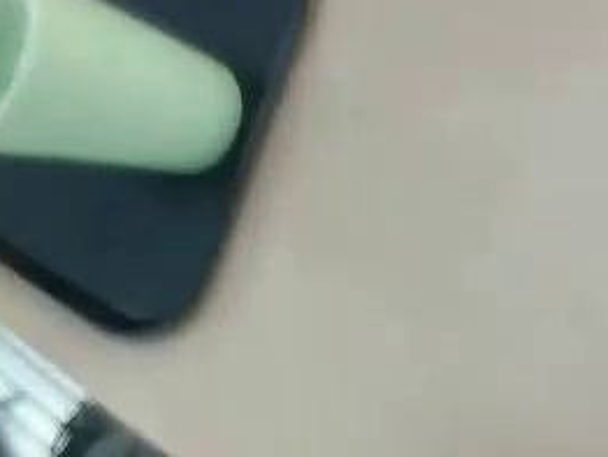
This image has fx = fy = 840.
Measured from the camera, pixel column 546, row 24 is 37.6cm away.
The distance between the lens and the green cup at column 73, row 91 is 34.8cm.
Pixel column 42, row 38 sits 32.6cm from the camera.
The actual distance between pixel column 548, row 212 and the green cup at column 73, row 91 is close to 21.5cm.
